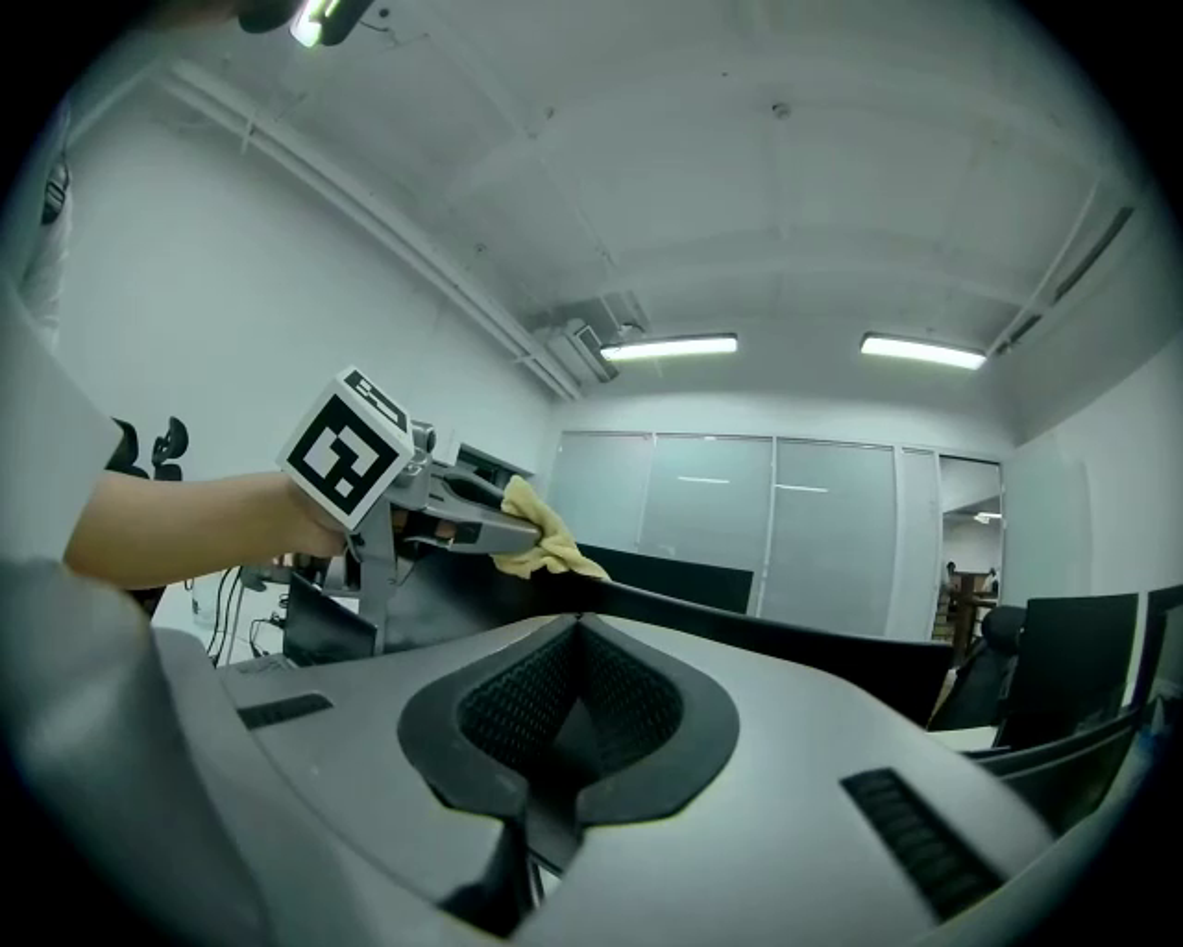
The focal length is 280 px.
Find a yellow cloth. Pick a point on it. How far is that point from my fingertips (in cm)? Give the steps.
Where the fingertips would meet: at (571, 607), depth ~ 10.7 cm
Yellow cloth: at (557, 550), depth ~ 23.2 cm
Ahead = object depth - fingertip depth = 23.2 - 10.7 = 12.5 cm
Right of the fingertips ~ -2.0 cm
Down from the fingertips ~ 1.0 cm
Total distance = sqrt(ahead**2 + right**2 + down**2) = sqrt(12.5**2 + (-2.0)**2 + 1.0**2) = 12.7 cm
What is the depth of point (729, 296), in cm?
230.3
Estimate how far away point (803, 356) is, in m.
2.30
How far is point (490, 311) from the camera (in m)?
2.06
